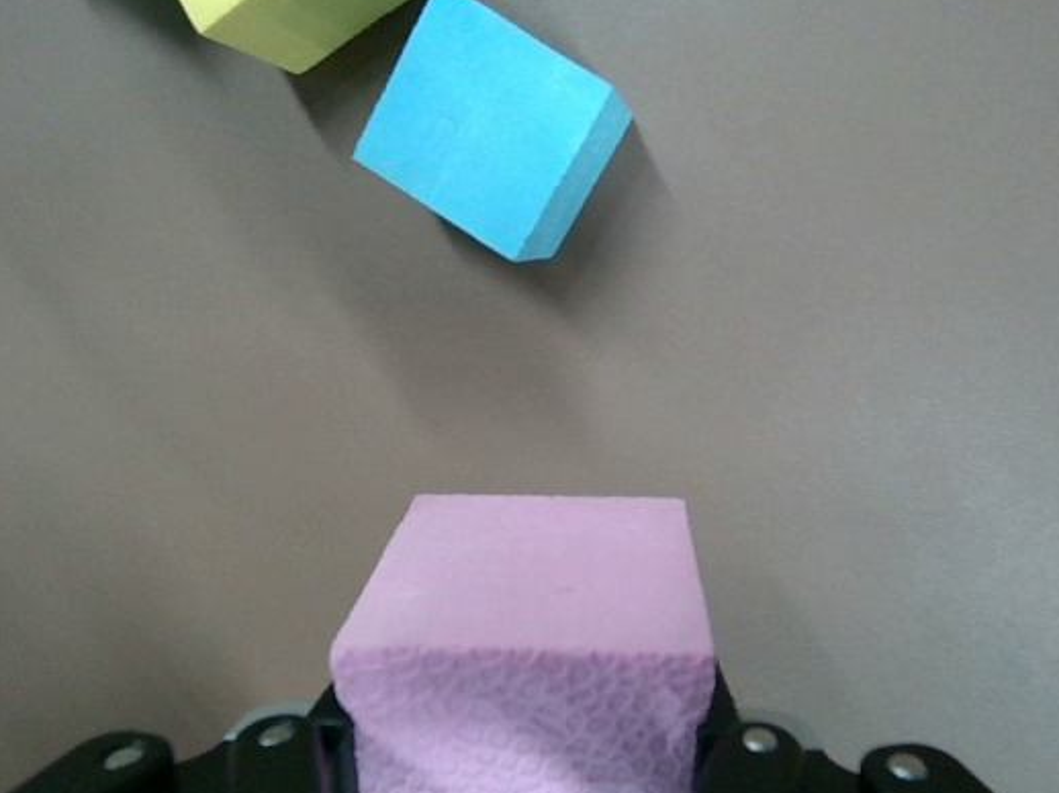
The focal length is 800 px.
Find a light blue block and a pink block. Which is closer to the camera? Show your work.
Light blue block: at (489, 127), depth ≈ 23.6 cm
Pink block: at (526, 652), depth ≈ 12.1 cm
Comparison: 12.1 < 23.6
Closer to the camera: pink block
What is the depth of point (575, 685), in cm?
12.3
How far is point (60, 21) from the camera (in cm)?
31.3
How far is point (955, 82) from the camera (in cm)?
26.6
